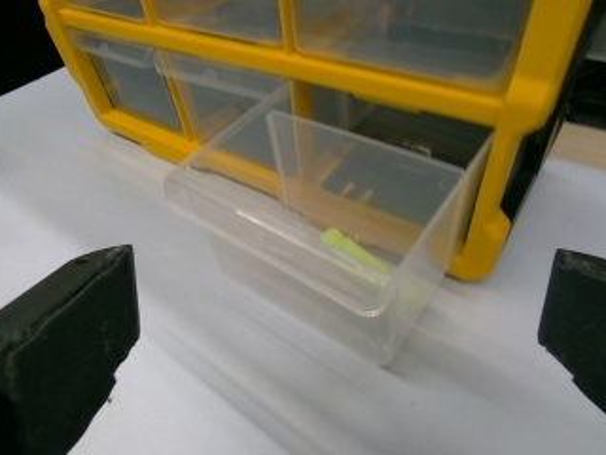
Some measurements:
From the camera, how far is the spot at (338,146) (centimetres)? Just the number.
21.6
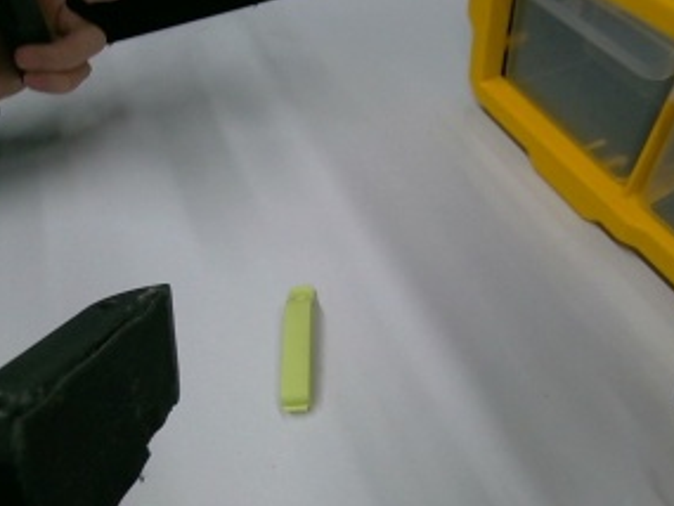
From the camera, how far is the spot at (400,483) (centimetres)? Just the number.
21.0
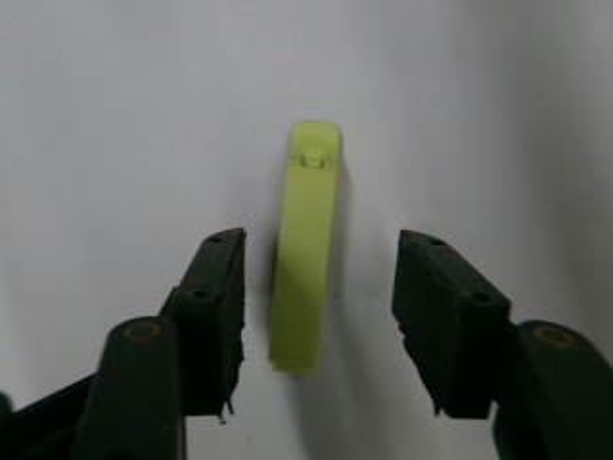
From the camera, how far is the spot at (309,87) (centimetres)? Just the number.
11.6
